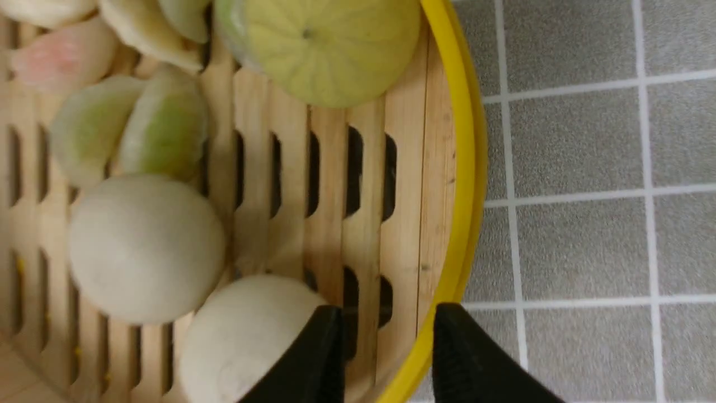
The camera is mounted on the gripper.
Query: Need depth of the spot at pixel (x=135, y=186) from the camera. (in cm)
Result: Approximately 15.9 cm.
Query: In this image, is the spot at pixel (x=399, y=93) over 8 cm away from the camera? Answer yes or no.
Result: Yes
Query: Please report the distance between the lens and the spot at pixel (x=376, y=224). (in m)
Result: It's about 0.177 m away.
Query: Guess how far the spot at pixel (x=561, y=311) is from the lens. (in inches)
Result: Somewhere near 7.6 in.
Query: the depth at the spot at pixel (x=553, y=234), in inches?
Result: That's 7.5 in.
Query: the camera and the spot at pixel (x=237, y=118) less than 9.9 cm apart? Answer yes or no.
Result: No
